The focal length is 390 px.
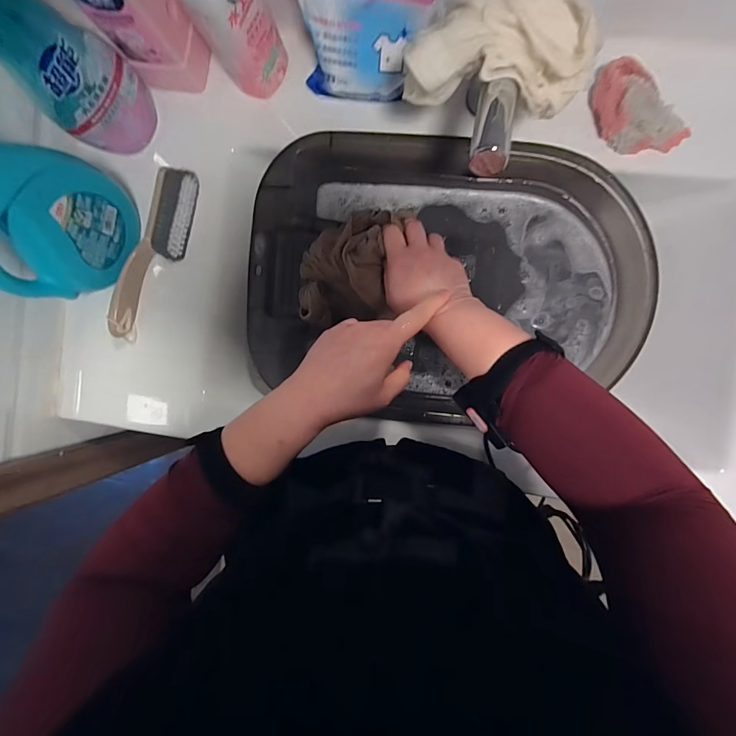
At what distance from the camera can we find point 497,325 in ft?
1.07

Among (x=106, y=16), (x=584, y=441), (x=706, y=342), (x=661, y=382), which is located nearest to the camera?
(x=584, y=441)

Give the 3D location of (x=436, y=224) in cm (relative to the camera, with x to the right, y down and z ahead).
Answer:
(9.1, -19.0, 50.9)

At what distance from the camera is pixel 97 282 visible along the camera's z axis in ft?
1.48

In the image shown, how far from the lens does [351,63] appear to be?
1.323 ft

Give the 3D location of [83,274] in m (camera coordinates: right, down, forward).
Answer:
(-0.320, -0.105, 0.433)

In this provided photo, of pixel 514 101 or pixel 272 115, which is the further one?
pixel 272 115

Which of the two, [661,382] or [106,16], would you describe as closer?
[106,16]

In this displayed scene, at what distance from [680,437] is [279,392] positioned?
1.606ft

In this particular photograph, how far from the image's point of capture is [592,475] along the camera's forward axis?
0.885ft

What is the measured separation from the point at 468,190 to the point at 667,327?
0.31m

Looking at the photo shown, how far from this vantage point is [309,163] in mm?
460

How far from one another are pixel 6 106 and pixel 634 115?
65.3 centimetres

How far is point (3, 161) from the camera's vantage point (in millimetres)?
331

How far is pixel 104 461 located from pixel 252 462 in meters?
0.45

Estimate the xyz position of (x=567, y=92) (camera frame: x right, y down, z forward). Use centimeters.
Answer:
(16.2, -22.3, 31.3)

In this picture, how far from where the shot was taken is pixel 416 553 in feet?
0.69

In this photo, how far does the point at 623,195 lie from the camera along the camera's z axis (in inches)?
16.88

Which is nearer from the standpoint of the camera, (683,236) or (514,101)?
(514,101)

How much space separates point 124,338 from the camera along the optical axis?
48.9 cm

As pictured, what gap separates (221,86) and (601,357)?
0.59m

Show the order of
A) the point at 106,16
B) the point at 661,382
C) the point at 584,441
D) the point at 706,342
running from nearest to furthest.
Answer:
the point at 584,441, the point at 106,16, the point at 706,342, the point at 661,382

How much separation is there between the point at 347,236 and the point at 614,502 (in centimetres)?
34.4
